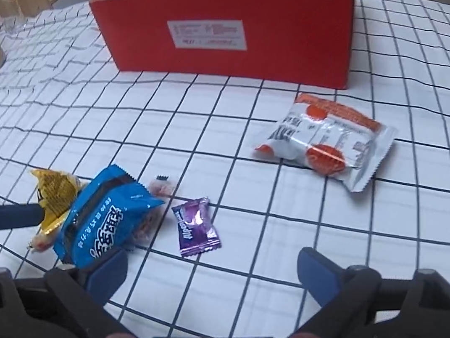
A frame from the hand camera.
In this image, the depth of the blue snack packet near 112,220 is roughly 0.20 m.
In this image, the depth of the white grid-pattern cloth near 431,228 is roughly 0.19 m.
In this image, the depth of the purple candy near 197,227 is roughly 0.22 m.
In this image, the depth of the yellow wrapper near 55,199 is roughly 0.23 m.
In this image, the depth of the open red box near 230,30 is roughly 0.27 m.
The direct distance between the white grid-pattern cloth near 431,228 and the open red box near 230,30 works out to 0.24 m.
